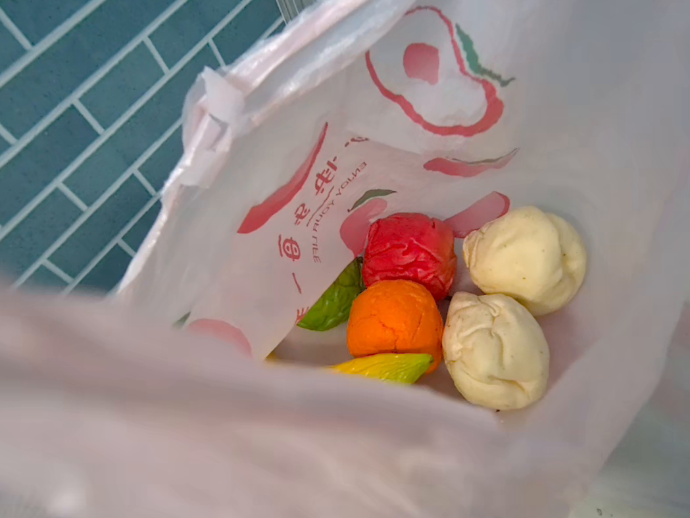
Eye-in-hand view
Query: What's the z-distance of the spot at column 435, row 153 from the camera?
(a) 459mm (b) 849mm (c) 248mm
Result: c
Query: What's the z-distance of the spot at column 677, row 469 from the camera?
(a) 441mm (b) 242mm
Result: b
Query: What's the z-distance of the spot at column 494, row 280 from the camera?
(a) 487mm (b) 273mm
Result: b
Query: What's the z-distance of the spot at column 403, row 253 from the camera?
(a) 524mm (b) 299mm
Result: b
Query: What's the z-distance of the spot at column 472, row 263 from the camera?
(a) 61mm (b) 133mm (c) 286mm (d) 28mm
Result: c
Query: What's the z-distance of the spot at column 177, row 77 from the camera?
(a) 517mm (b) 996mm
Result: a
